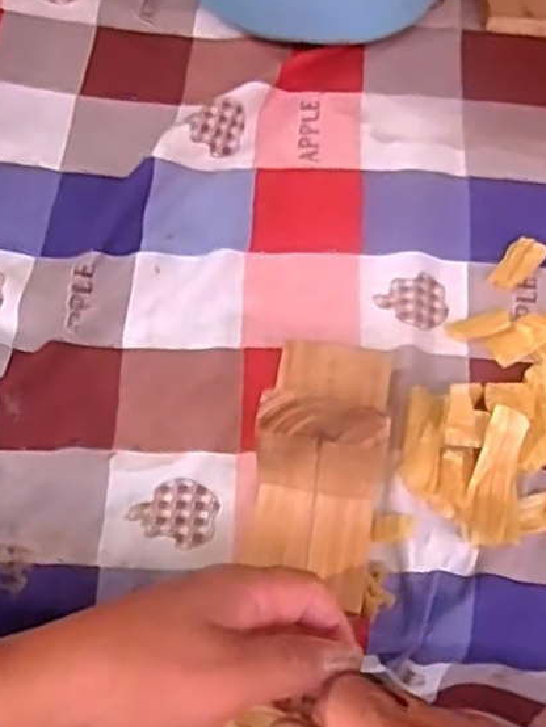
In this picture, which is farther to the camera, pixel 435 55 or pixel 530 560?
pixel 435 55

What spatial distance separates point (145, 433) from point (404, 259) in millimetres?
209

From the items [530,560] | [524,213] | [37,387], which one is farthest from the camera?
[524,213]

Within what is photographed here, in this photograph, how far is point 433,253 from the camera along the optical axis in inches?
23.12

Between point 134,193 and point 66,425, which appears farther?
point 134,193

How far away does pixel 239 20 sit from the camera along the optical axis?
678 mm

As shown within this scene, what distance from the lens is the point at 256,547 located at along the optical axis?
0.470 metres

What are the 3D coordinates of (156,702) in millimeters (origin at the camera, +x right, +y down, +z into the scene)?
(-43, 125, 313)

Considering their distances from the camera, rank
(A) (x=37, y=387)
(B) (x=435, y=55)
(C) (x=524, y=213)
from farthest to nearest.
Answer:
(B) (x=435, y=55) > (C) (x=524, y=213) > (A) (x=37, y=387)

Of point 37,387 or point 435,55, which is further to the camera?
point 435,55

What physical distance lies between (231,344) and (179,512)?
118 millimetres

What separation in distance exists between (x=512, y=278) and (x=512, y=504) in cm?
16.0

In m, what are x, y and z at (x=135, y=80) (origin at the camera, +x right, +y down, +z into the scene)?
(-0.102, -0.209, 0.669)

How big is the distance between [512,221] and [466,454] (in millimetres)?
183

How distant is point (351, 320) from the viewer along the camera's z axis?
0.568m

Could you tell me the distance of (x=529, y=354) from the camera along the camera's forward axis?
1.807 feet

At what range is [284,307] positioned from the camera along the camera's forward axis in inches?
22.62

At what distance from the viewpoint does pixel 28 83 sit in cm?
66.8

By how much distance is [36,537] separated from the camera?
49.8 cm

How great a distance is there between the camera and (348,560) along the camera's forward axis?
0.464 metres

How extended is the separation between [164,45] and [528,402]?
1.290ft

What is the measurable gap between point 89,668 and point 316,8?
0.520 m

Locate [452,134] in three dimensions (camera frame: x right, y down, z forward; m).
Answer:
(0.131, -0.165, 0.641)
